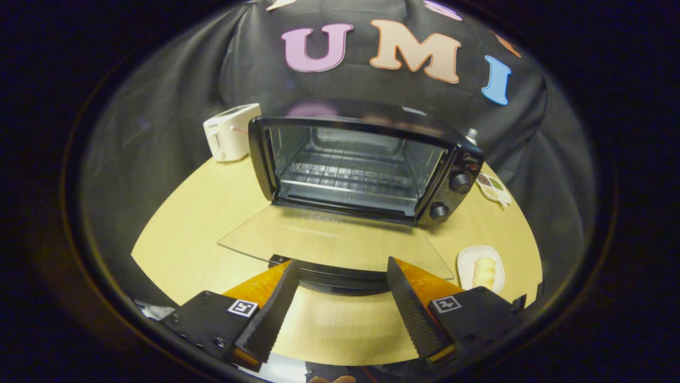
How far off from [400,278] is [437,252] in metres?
0.213

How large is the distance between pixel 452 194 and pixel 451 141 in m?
0.094

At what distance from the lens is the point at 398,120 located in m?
0.207

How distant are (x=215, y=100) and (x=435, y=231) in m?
1.082

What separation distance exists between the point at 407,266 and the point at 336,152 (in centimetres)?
35.4

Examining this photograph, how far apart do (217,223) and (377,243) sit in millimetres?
310

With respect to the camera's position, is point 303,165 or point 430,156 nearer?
point 430,156

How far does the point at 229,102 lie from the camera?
601 mm

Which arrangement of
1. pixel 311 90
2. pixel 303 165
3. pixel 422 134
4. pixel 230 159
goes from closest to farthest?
1. pixel 422 134
2. pixel 303 165
3. pixel 230 159
4. pixel 311 90

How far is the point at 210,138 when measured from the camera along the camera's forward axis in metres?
0.347

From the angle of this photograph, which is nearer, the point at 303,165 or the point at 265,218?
the point at 265,218

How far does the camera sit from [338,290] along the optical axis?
20.5 centimetres

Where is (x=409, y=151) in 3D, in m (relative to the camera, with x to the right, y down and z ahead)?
(0.149, -0.123, 0.364)

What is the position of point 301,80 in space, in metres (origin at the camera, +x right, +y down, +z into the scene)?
(-0.174, -0.550, 0.532)

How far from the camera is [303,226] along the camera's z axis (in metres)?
0.295

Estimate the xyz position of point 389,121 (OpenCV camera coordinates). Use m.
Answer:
(0.058, -0.114, 0.199)

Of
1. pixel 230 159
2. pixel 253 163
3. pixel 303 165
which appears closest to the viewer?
pixel 253 163

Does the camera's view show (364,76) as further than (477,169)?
Yes

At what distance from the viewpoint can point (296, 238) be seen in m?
0.277

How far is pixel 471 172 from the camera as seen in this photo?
192 mm

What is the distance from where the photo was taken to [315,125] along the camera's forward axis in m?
0.190

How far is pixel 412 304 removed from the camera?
76mm

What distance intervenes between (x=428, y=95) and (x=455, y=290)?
0.724m
